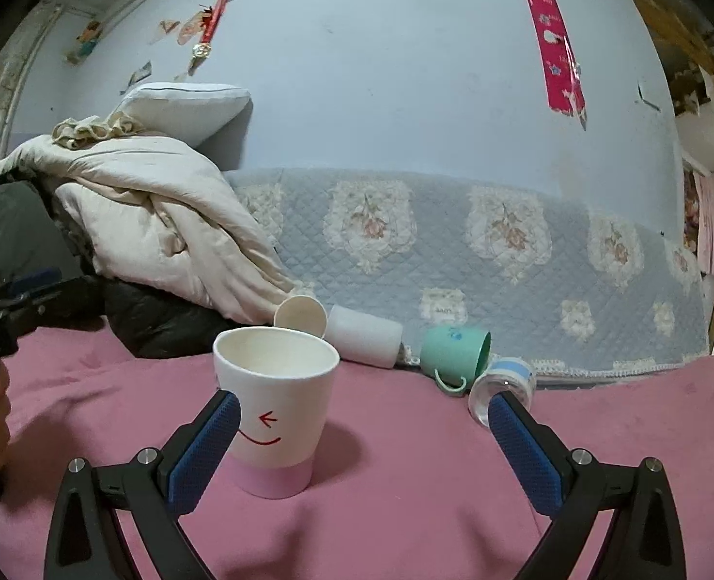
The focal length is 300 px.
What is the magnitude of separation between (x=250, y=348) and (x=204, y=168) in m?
0.416

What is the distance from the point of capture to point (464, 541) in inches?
5.54

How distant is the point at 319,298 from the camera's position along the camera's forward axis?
0.588m

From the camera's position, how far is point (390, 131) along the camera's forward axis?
66.0 centimetres

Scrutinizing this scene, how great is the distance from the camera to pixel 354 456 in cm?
23.0

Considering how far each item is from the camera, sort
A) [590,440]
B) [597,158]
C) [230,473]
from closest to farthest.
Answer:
[230,473], [590,440], [597,158]

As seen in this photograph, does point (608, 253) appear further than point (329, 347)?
Yes

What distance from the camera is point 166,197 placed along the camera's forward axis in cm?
37.5

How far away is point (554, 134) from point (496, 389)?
67.2cm

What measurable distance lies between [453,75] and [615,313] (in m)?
0.698

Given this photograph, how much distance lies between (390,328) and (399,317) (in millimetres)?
117

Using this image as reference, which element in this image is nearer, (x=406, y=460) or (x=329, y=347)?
(x=329, y=347)

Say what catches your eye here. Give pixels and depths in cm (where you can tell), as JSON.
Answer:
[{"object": "quilted bed cover", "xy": [511, 251], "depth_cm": 53.5}, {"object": "blue band", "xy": [512, 369]}, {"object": "white cylinder cup", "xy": [365, 343], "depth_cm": 42.3}, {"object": "pink blanket", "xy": [390, 537], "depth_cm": 14.6}]

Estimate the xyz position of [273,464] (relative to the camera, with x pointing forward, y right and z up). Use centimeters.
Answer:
(15.6, -5.3, -10.7)

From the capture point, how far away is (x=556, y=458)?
0.059 m

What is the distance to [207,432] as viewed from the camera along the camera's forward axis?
0.250 ft

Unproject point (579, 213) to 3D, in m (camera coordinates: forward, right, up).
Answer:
(0.511, 0.492, 0.179)

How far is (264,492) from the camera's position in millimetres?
162
